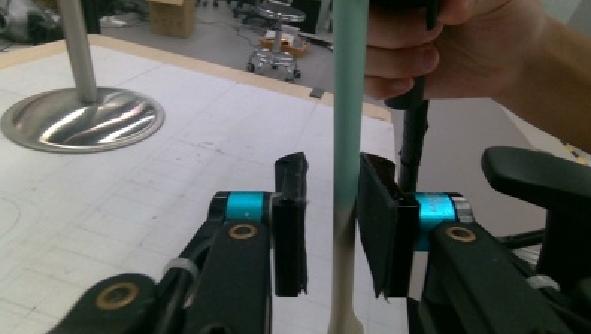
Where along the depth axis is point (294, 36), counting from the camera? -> 282.9 cm
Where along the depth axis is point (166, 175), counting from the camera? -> 29.8 cm
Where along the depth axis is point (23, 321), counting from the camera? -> 17.8 cm
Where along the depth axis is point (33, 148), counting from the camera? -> 29.4 cm
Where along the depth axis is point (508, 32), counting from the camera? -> 17.8 cm
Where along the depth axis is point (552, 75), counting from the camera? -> 19.8 cm
